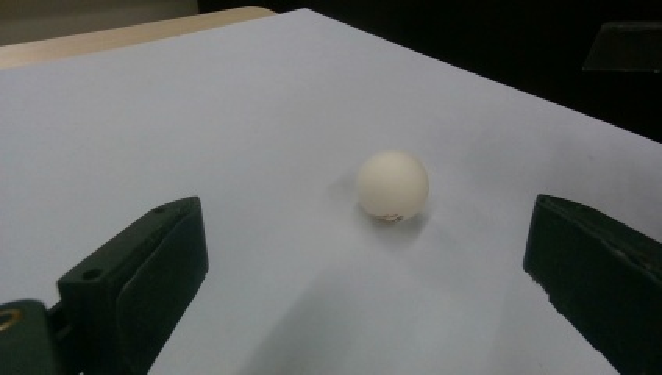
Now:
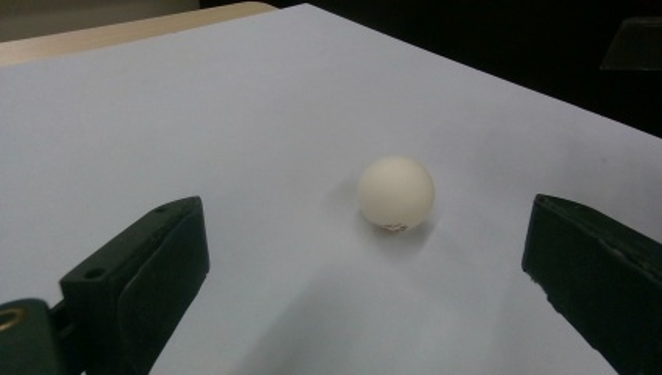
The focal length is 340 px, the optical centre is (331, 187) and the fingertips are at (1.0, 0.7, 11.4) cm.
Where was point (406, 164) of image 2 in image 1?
[402, 159]
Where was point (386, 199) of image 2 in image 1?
[383, 190]
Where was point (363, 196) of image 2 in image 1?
[361, 189]
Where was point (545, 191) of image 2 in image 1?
[543, 190]
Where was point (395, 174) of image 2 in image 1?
[392, 168]
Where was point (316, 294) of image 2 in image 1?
[316, 290]
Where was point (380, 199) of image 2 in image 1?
[377, 191]
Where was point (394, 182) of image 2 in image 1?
[390, 175]
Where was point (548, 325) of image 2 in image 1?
[546, 320]
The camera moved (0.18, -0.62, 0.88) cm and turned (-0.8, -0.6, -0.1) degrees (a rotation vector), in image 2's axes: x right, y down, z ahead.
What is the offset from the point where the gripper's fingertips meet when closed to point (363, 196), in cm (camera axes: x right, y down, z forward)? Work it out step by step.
Match in image 1: (361, 189)
Lens distortion: small, but the point shifts too little to triangulate reliably
Estimated depth ≈ 17.3 cm
Right of the camera = (x − centre x) × depth ÷ focal length = (363 − 331) × 17.3 ÷ 340 = 1.6 cm
Down from the camera = (y − centre y) × depth ÷ focal length = (196 − 187) × 17.3 ÷ 340 = 0.5 cm
From the fingertips = (right, down, depth) − fingertips = (1.6, 0.5, 17.3) − (1.0, 0.7, 11.4) = (0.6, -0.2, 5.9) cm
Between the fingers? no
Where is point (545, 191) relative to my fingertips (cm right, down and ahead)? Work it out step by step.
Match in image 1: (543, 190)
Lens distortion: small
With the camera's turn undone = (543, 190) rotated by (0.8, 0.6, 0.1) degrees = (548, 186)
Shift in y = 186 − 191 = -5 px, too small to triangulate
Estimated depth ≈ 23.3 cm
Right of the camera ≈ 14.8 cm
Down from the camera ≈ 0.2 cm
From the fingertips = (right, down, depth) − fingertips = (14.8, 0.2, 23.3) − (1.0, 0.7, 11.4) = (13.8, -0.5, 11.9) cm
Between the fingers? no
